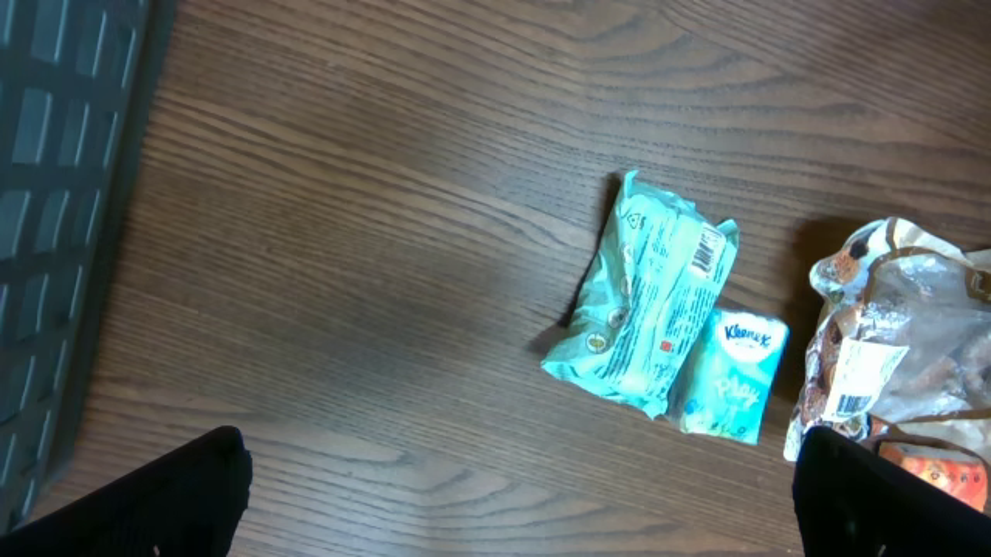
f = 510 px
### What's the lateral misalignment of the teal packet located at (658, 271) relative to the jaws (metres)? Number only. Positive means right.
0.09

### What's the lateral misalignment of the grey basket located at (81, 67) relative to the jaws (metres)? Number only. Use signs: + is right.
-0.16

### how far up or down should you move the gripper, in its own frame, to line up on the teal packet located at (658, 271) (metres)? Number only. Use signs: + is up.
-0.04

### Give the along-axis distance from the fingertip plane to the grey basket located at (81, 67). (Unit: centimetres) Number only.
14

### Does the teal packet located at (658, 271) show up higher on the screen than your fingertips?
yes

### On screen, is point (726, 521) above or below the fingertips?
below

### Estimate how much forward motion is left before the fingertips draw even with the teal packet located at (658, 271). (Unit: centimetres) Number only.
18

